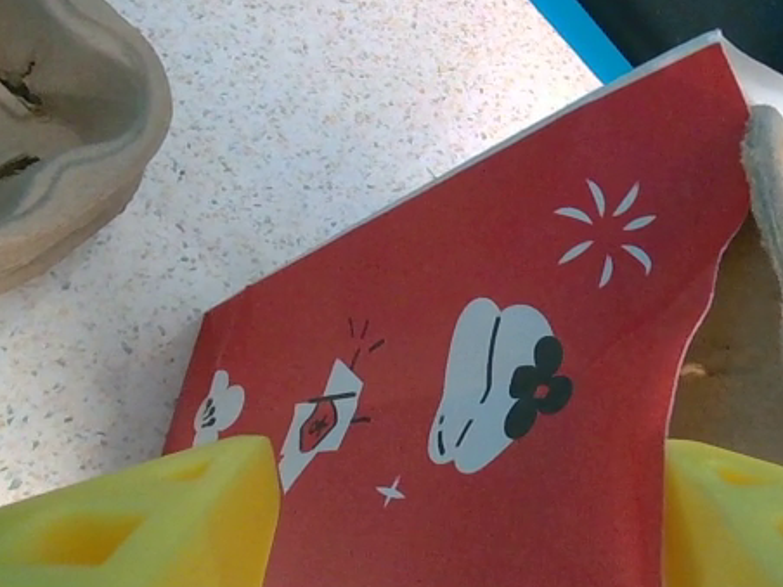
Prompt: Do we move right or left to line up with the spare carrier at x=0, y=104? Tell me briefly.
Response: Hmm, left.

Prompt: Moving forward 8 in along where it's aimed, does the hand stay short of the spare carrier at x=0, y=104? Return a boolean.
Response: False

